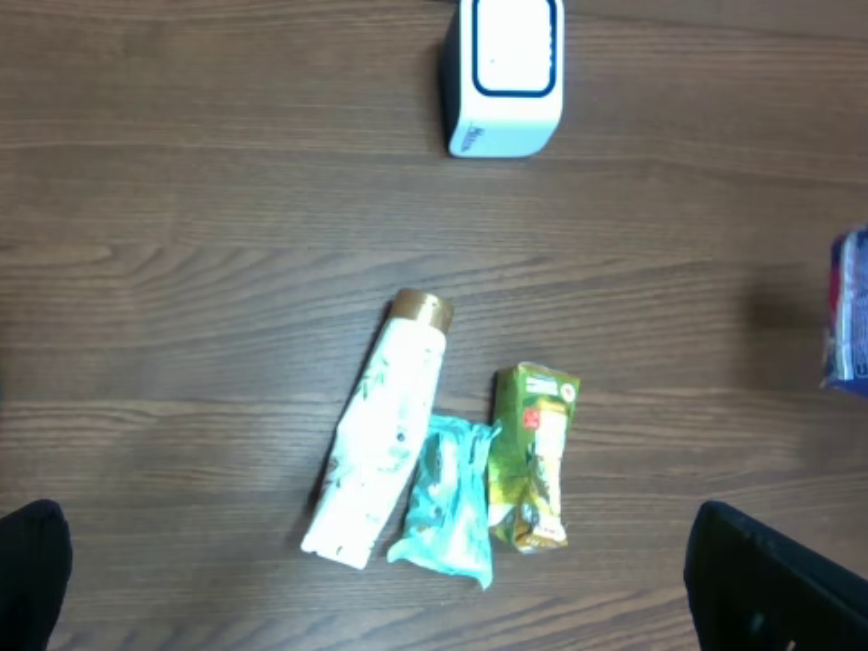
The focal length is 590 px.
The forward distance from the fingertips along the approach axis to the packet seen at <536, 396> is 0.31 meters.
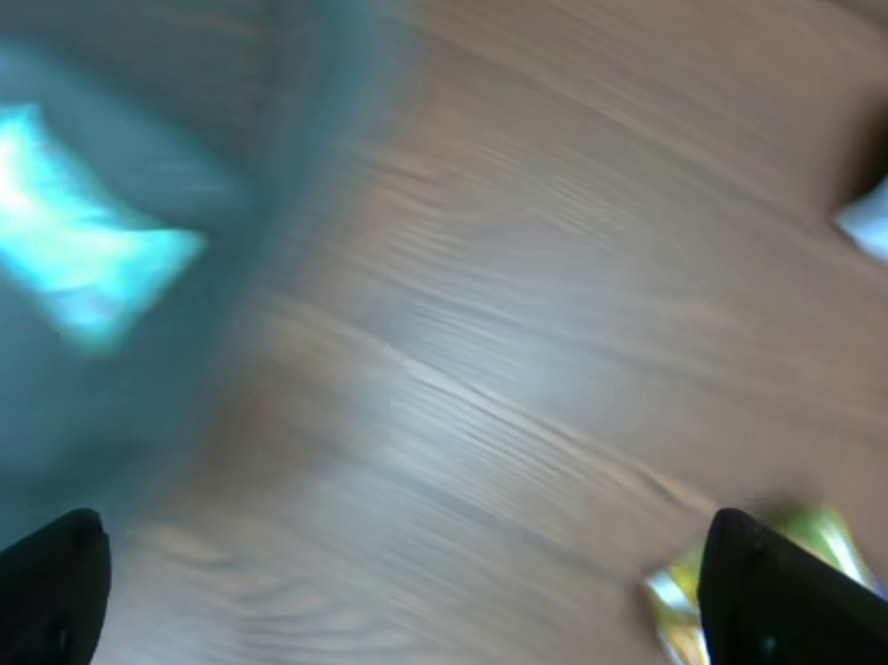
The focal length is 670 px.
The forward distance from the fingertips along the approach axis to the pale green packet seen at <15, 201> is 0.31 meters.
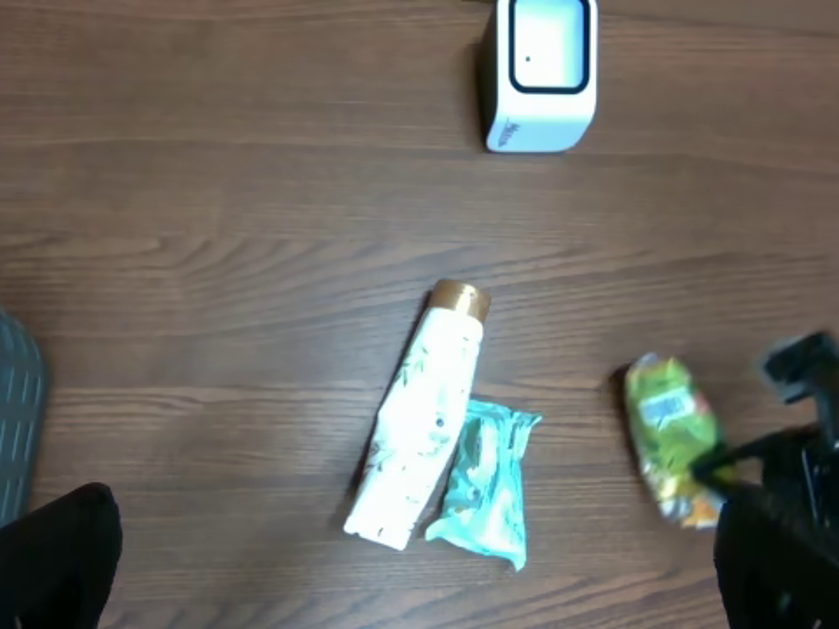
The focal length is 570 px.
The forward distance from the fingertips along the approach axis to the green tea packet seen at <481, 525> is 0.24 meters.
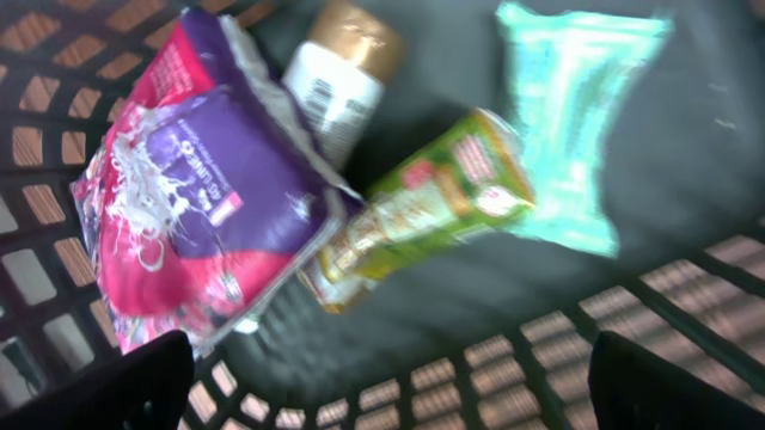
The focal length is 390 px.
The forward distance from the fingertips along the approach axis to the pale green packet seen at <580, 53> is 0.14 meters.
